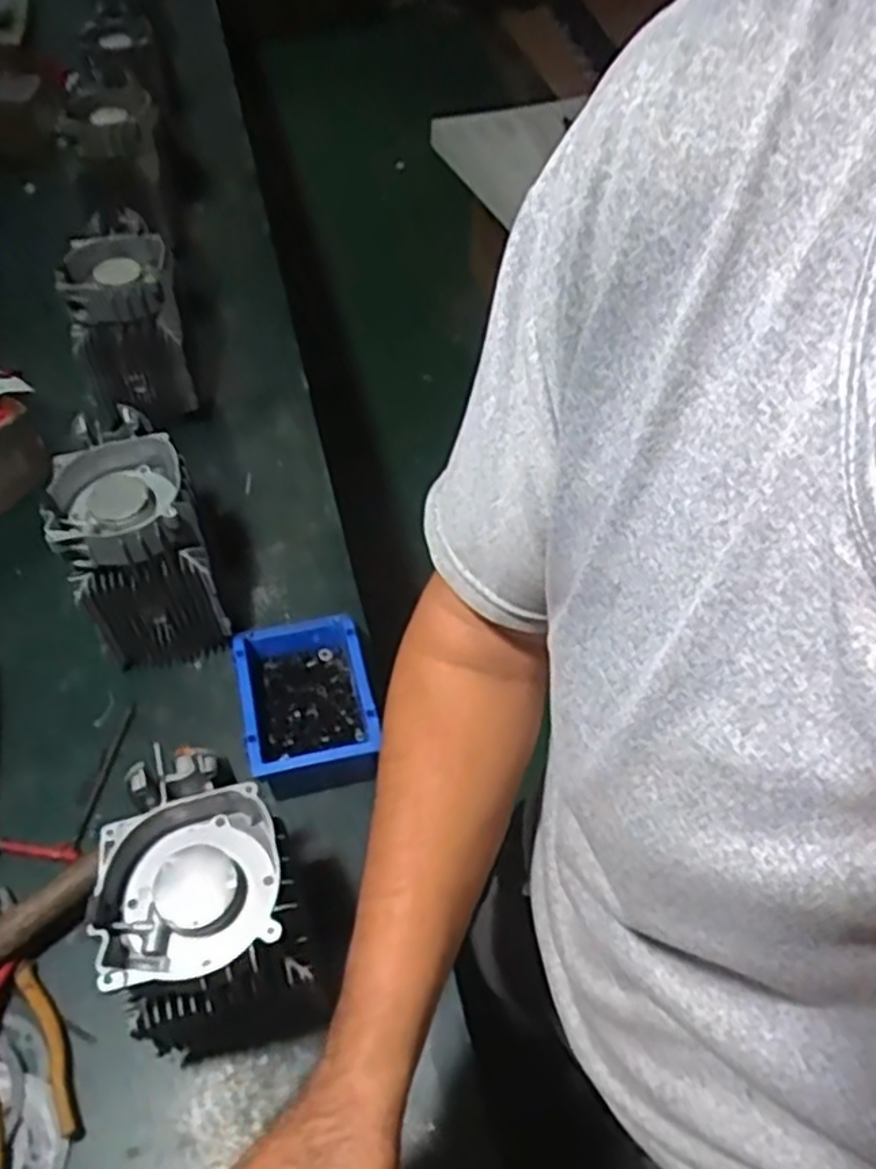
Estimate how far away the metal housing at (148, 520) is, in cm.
78.4
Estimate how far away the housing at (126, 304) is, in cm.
98.0
